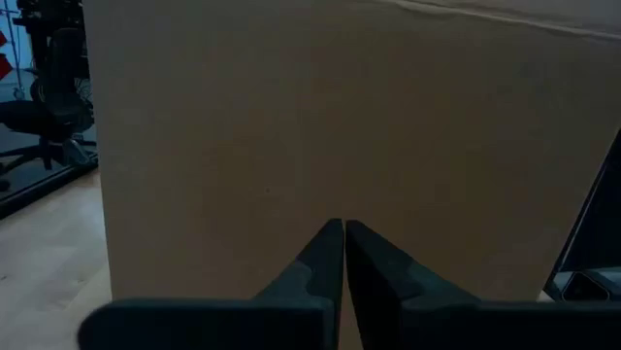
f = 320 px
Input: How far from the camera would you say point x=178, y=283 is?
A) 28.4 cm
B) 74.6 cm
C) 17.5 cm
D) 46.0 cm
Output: C
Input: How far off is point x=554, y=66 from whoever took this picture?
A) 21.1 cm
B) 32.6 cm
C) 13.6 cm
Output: C
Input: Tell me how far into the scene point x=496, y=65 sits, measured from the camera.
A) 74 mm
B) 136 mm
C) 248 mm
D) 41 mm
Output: B
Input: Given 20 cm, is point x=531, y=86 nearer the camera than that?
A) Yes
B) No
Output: A
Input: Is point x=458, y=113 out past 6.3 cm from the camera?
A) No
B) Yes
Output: B
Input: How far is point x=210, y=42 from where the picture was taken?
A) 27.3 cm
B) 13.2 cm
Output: B
